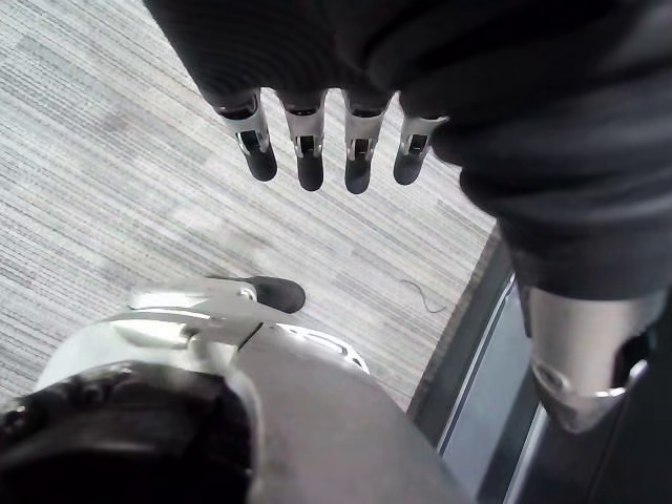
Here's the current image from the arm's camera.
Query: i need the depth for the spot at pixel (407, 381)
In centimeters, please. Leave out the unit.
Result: 63.3
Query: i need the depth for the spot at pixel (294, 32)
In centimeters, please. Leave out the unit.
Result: 7.2
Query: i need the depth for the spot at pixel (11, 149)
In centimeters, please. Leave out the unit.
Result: 49.0
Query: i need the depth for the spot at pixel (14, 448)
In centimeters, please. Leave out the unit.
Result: 8.1
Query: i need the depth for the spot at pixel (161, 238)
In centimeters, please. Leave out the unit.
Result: 53.5
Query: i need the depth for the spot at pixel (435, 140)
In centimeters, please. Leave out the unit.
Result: 7.6
